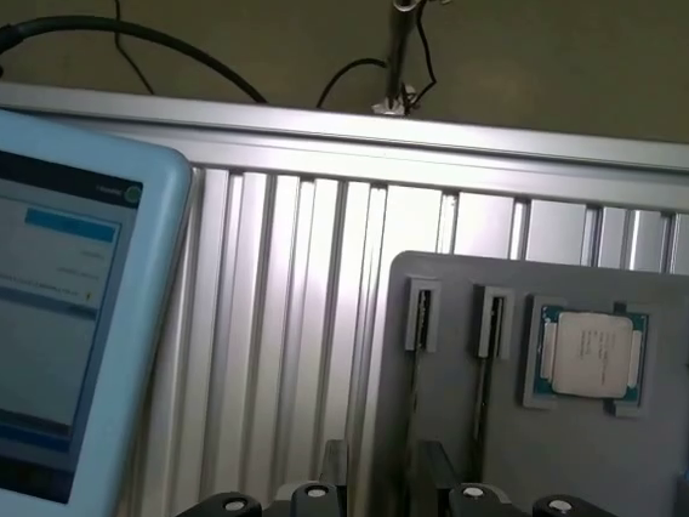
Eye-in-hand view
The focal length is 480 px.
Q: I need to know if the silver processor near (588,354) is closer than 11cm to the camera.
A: Nope.
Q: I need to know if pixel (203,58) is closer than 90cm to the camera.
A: Yep.
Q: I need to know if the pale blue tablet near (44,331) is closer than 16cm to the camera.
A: Nope.
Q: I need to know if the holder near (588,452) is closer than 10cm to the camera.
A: Nope.
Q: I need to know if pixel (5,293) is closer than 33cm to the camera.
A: Yep.
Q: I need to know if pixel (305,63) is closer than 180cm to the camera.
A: Yep.
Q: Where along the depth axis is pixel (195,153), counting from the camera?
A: 26.7cm.
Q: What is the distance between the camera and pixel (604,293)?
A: 25.0cm.
